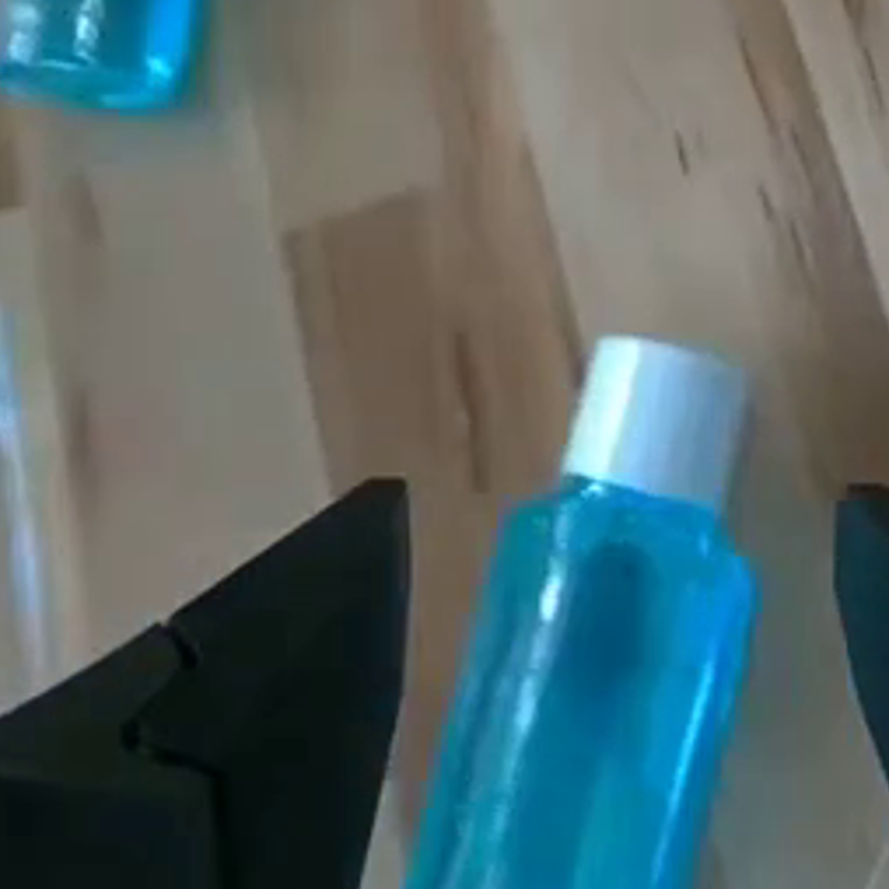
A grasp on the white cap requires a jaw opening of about 0.02 metres.
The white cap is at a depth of 0.15 metres.
